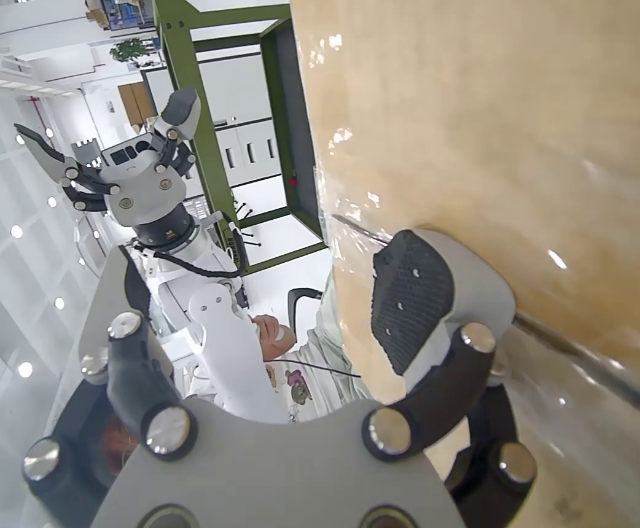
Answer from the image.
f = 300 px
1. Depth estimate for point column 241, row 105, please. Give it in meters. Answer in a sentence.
The z-distance from the camera to point column 241, row 105 is 1.489 m.
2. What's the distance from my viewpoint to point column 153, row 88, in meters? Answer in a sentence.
Point column 153, row 88 appears at a camera distance of 1.174 m.
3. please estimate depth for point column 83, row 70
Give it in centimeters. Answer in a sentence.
From the viewpoint of this photo, point column 83, row 70 is 452.4 cm away.
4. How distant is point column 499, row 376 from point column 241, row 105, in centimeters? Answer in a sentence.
distance from point column 241, row 105 to point column 499, row 376 is roughly 173.6 cm
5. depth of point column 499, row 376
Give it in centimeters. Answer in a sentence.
Relative to the camera, point column 499, row 376 sits at a depth of 8.4 cm.
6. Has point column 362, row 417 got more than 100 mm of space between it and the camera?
No.
